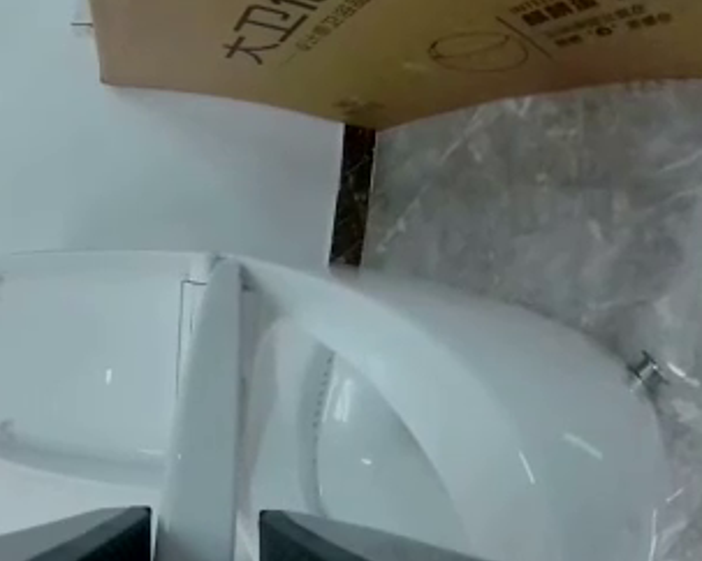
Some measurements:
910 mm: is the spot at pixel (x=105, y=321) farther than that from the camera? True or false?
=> false
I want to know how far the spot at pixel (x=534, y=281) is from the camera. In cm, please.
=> approximately 56.1 cm
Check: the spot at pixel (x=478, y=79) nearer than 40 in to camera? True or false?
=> true
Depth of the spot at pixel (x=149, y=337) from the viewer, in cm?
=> approximately 46.1 cm
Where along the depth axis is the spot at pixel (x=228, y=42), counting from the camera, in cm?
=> approximately 45.8 cm
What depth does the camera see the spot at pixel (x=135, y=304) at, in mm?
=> approximately 444 mm
